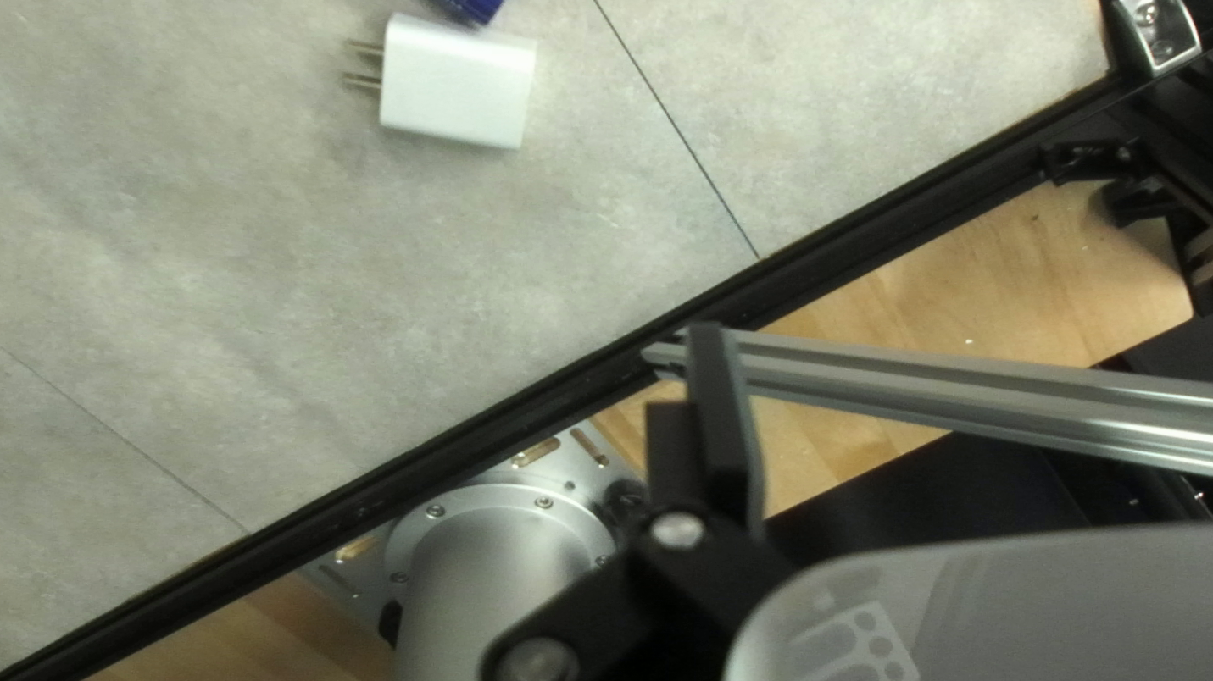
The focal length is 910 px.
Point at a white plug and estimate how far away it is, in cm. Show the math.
Location: (452, 84)
Edge pixels: (427, 134), (447, 26)
Span in the image = √((447 − 427)² + (134 − 26)²) = 110 px
True span ≈ 3.9 cm
Distance = focal length × true span ÷ span in the image = 910 × 3.9 ÷ 110 = 32.3 cm
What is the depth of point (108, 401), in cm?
42.2
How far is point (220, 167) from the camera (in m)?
0.363
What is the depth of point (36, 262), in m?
0.380
